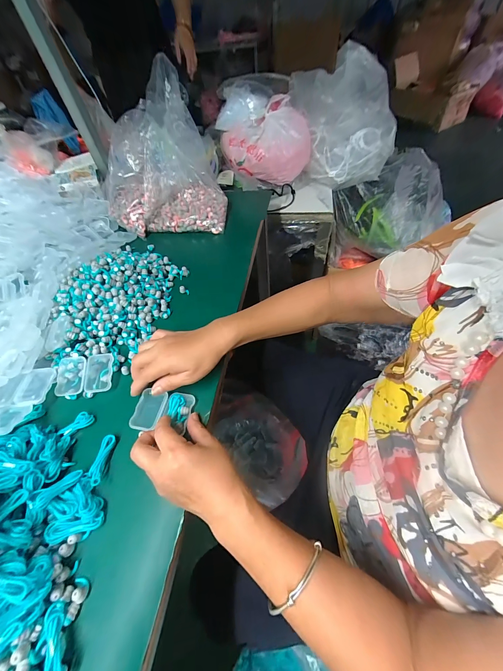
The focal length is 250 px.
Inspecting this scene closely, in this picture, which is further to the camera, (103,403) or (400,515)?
(103,403)

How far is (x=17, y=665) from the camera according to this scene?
206 mm

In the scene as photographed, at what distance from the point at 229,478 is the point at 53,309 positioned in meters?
0.40

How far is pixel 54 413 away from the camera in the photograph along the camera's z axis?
1.192 feet

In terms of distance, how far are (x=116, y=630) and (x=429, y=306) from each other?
0.42 m

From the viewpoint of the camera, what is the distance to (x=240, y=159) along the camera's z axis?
0.68 m

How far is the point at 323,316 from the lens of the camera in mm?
376

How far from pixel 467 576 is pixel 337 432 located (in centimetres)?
20.9

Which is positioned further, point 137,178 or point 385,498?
point 137,178

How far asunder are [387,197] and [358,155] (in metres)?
0.14

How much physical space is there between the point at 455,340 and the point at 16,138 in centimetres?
107.8

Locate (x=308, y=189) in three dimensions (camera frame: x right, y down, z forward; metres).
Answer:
(0.183, -0.468, 0.812)

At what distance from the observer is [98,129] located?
2.269 feet

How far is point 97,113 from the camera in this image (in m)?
0.65

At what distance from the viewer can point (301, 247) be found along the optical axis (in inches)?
33.47

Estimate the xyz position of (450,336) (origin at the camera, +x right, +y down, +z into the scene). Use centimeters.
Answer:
(18.0, 0.1, 22.9)

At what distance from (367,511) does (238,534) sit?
163 millimetres

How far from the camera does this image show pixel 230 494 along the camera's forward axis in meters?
0.25

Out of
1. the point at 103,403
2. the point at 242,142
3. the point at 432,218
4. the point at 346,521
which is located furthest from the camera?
the point at 432,218

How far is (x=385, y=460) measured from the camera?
271mm

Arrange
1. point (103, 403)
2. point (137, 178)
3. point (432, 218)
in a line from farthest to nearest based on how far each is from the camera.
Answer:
point (432, 218)
point (137, 178)
point (103, 403)

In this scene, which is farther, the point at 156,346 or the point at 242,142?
the point at 242,142

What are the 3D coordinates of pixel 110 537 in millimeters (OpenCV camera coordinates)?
(-150, 214, 269)
